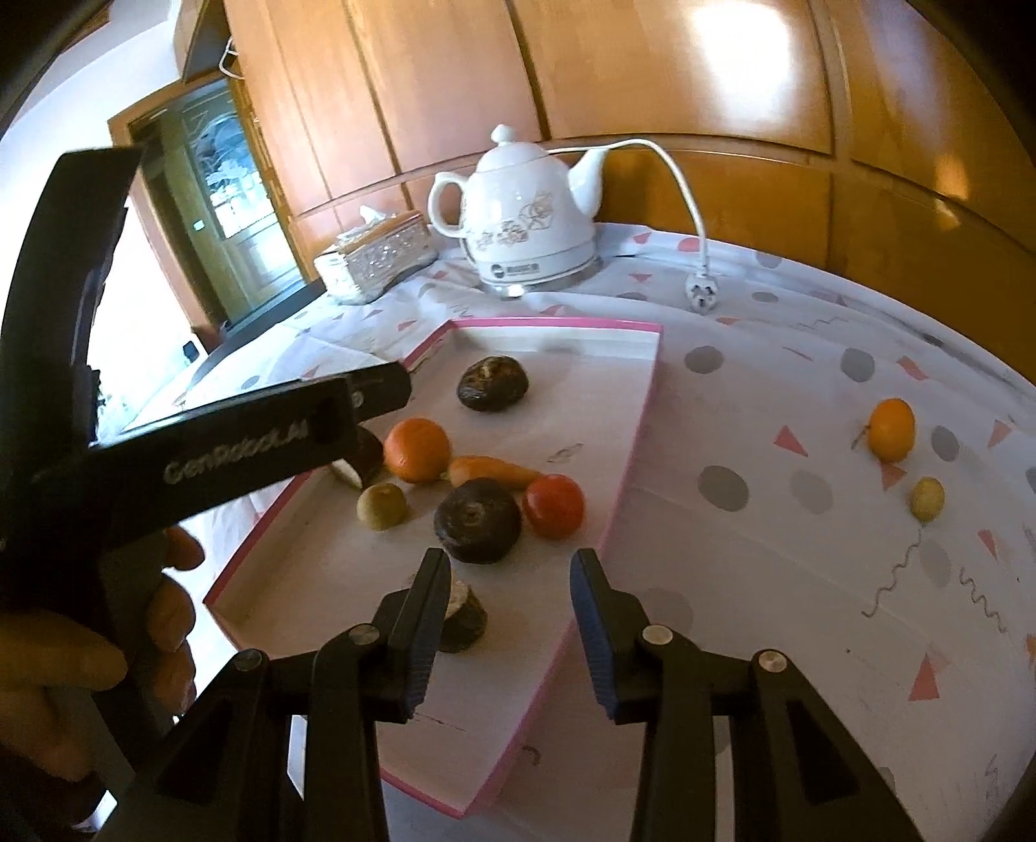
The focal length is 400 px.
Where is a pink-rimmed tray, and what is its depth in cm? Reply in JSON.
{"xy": [307, 574], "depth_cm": 20.7}
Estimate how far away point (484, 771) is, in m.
0.119
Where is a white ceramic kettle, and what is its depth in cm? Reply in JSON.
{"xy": [526, 208], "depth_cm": 35.1}
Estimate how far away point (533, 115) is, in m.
0.410
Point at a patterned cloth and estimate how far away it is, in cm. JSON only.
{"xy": [761, 530], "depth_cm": 16.8}
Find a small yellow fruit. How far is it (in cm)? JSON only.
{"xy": [382, 504], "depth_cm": 20.7}
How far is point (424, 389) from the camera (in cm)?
31.7
